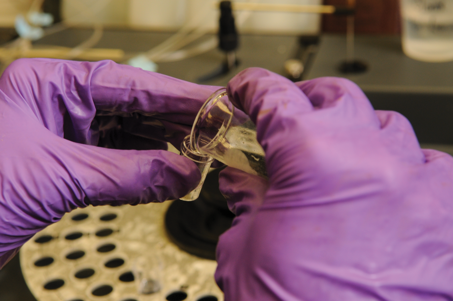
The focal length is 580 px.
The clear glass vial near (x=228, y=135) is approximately 1 inch in width.
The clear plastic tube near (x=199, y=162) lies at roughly 11 inches from the camera.
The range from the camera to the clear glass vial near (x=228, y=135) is 10 inches.
